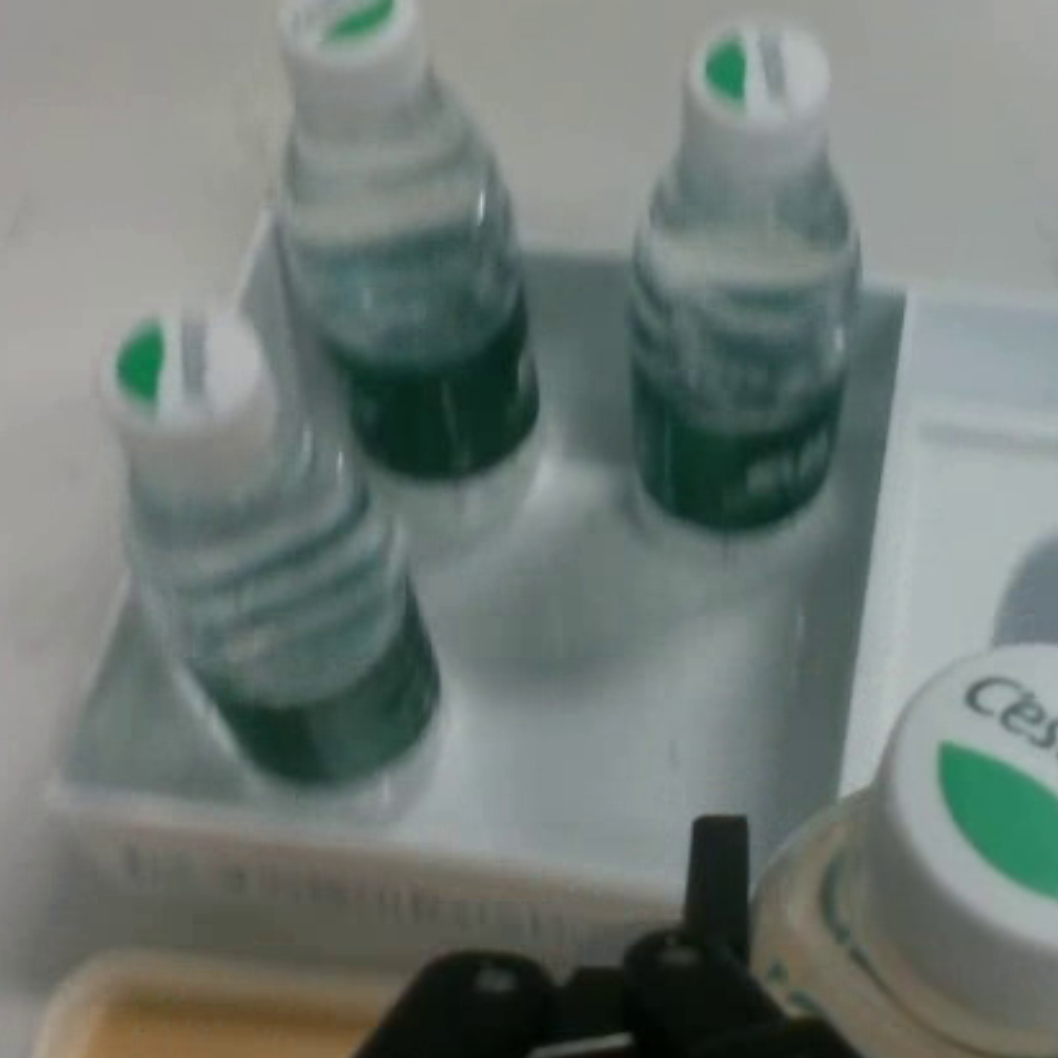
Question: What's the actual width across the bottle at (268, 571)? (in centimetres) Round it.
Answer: The bottle at (268, 571) measures 6 centimetres across.

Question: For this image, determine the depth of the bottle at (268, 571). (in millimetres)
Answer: Seen from the camera, the bottle at (268, 571) lies at a depth of 337 millimetres.

